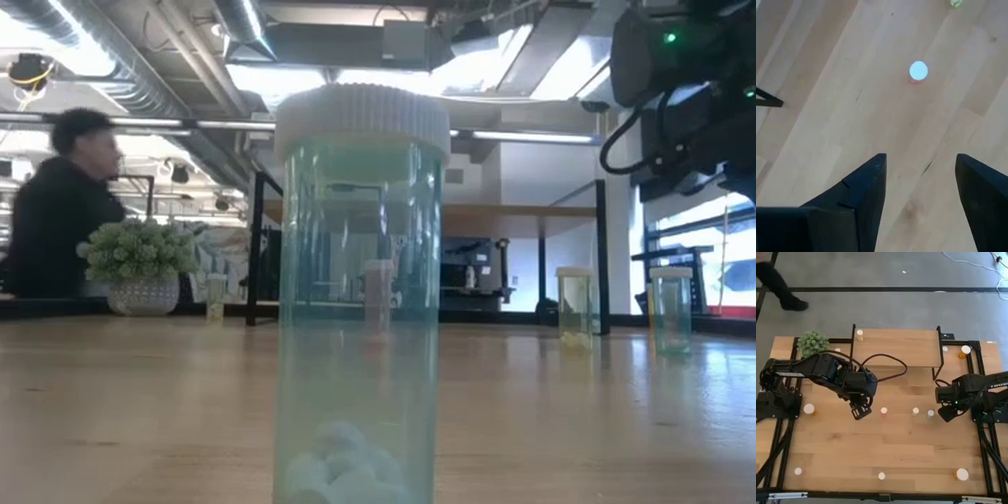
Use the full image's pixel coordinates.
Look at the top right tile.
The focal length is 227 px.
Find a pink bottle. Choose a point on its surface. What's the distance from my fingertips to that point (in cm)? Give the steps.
Where the fingertips would meet: at (920, 167), depth ~ 11.0 cm
Pink bottle: at (918, 71), depth ~ 33.4 cm
Ahead = object depth - fingertip depth = 33.4 - 11.0 = 22.4 cm
Right of the fingertips ~ 1.8 cm
Down from the fingertips ~ -10.2 cm
Straight-line distance = sqrt(ahead**2 + right**2 + down**2) = sqrt(22.4**2 + 1.8**2 + (-10.2)**2) = 24.7 cm
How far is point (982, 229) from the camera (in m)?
0.08
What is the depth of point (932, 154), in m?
0.41
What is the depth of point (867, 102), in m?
0.39
